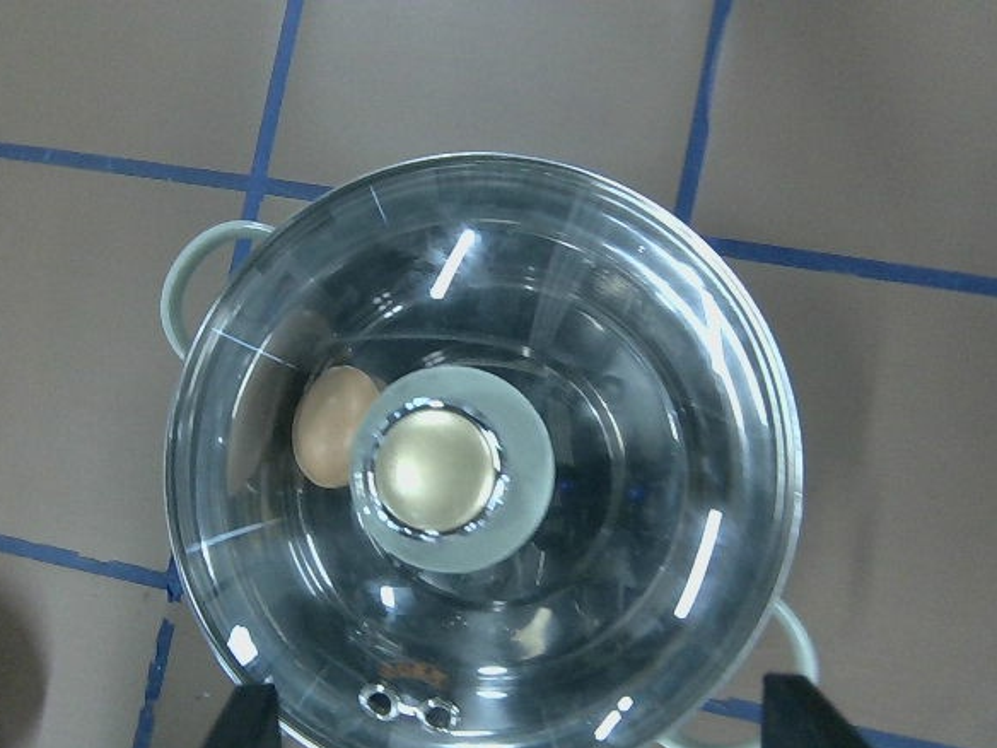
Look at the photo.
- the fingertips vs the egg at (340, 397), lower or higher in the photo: lower
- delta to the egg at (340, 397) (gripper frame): 67 mm to the left, 40 mm up, 219 mm forward
